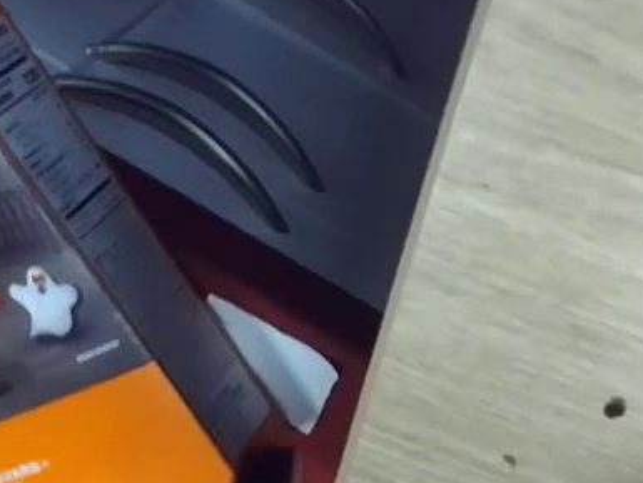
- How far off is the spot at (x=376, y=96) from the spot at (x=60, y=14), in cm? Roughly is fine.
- 19 centimetres
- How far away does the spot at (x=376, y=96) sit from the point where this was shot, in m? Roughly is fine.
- 0.75 metres
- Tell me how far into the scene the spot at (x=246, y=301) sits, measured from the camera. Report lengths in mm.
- 582 millimetres
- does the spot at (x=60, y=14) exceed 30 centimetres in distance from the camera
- yes
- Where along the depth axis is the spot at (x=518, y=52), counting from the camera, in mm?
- 252 millimetres
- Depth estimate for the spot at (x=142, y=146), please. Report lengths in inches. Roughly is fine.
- 24 inches
